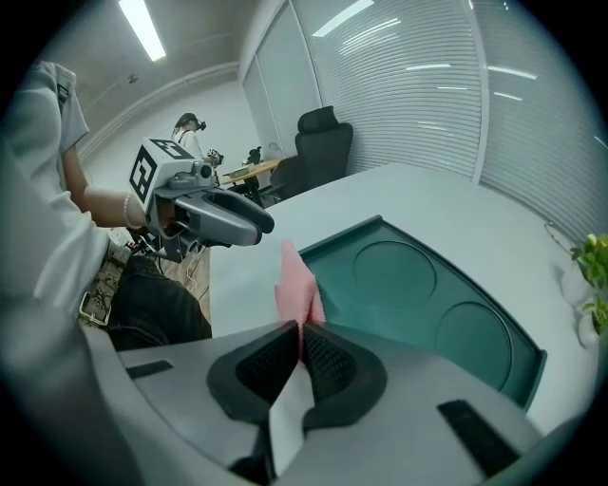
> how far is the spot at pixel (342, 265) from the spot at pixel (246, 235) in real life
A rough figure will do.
Roughly 10 centimetres
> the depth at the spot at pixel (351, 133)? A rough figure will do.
Roughly 79 centimetres
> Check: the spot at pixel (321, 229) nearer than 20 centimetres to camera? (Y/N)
N
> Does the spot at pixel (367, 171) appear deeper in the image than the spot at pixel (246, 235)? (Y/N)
Y
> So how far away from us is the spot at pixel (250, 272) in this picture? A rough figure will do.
Roughly 26 centimetres
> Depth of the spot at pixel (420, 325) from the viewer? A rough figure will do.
Roughly 8 centimetres
